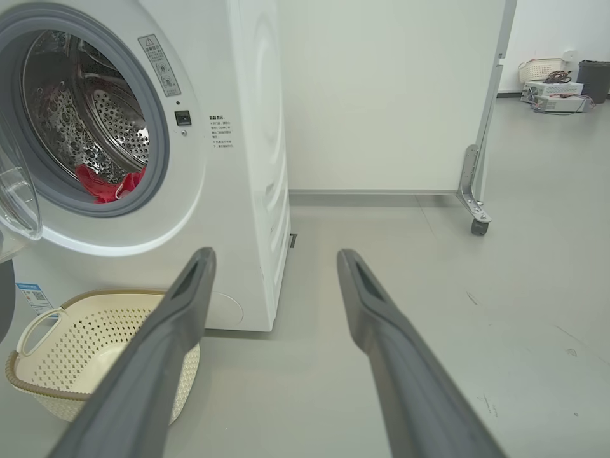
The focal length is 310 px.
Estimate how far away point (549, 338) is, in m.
0.622
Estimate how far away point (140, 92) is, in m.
0.441
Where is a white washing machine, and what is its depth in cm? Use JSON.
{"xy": [166, 99], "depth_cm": 44.8}
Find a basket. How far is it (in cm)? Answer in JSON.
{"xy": [536, 69], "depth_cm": 234.8}
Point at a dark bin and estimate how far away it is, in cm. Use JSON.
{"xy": [596, 72], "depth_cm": 201.3}
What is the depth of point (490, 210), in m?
1.072
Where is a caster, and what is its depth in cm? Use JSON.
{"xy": [477, 226], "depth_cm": 93.8}
